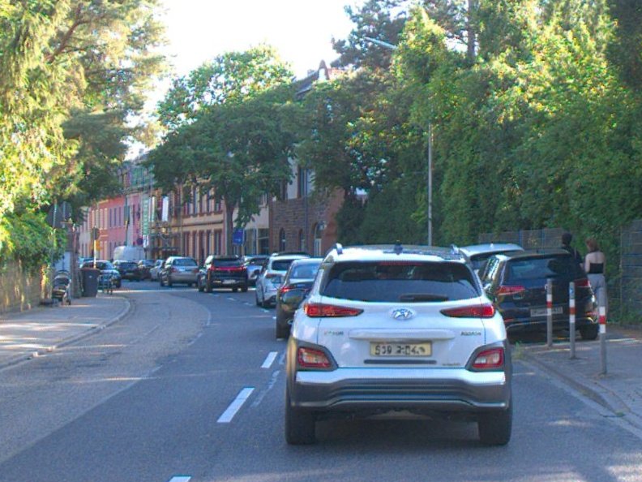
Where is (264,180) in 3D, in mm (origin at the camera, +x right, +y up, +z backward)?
(-3177, 3296, -74914)

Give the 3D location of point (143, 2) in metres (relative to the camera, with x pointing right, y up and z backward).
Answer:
(-6.68, 8.53, -49.78)

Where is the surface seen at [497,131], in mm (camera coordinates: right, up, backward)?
(5038, 2967, -37170)

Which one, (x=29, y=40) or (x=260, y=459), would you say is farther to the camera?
(x=29, y=40)

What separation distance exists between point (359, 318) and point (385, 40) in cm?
4028

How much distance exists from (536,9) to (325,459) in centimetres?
3894

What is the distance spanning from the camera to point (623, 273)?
24733mm

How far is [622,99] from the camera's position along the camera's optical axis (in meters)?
25.1

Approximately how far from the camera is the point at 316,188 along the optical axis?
64.8m

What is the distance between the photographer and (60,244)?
40.6m

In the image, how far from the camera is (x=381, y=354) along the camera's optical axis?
9691mm

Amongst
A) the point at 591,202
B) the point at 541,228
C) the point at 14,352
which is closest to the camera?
the point at 14,352

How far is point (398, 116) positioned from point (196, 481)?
39772 millimetres

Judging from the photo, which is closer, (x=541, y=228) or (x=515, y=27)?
(x=541, y=228)

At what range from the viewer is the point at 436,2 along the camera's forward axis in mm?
48351

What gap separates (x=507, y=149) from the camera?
36.9m

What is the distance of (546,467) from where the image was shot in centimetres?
940

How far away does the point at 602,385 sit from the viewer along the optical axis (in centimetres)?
1440

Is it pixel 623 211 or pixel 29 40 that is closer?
pixel 29 40

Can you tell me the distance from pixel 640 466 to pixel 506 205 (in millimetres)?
26643

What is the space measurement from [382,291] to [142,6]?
1658 inches

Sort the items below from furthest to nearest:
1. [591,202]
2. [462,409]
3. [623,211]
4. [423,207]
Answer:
[423,207] → [591,202] → [623,211] → [462,409]

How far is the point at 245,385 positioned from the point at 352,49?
38.6m
